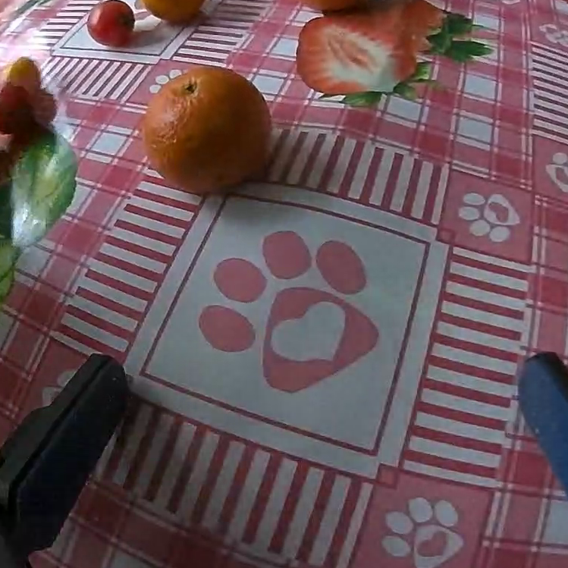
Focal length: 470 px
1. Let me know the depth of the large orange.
Its depth is about 12.4 centimetres.
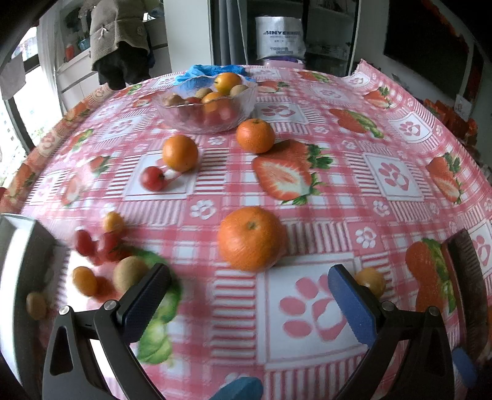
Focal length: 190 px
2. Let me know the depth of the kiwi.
Its depth is about 9.8 centimetres.
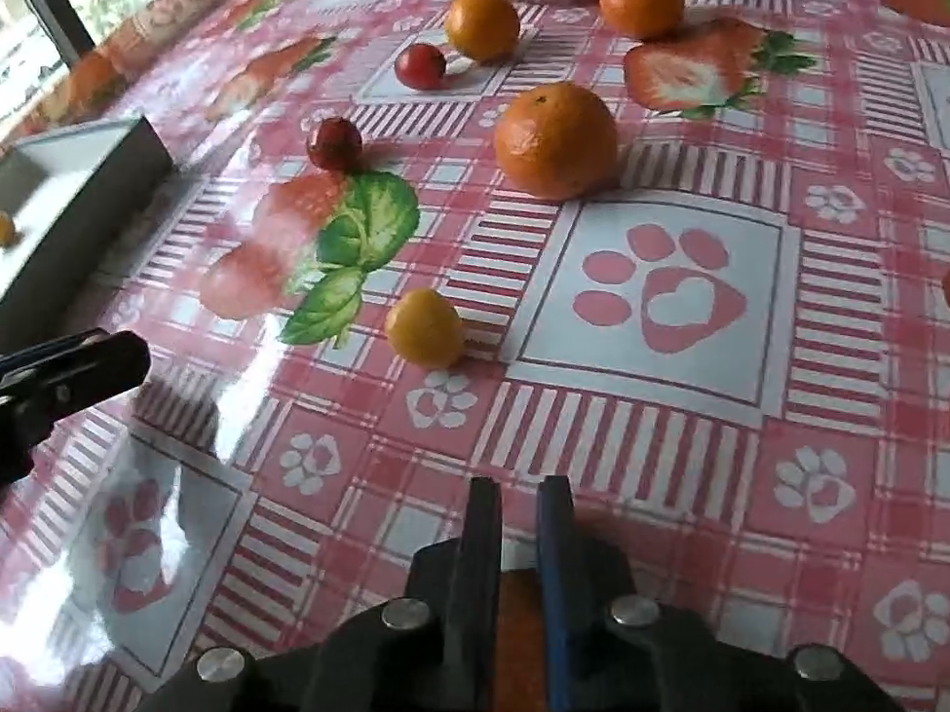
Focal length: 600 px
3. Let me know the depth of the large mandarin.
Its depth is about 17.0 centimetres.
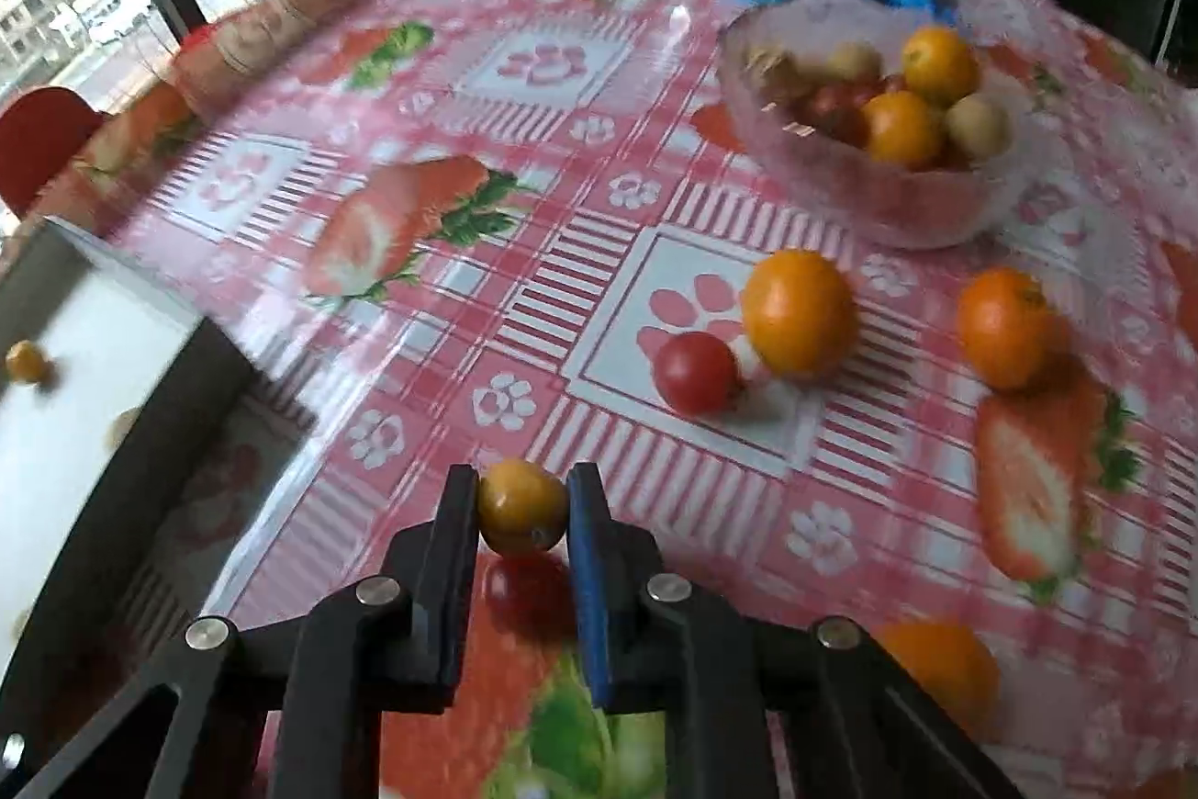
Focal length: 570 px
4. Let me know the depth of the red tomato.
Its depth is about 14.1 centimetres.
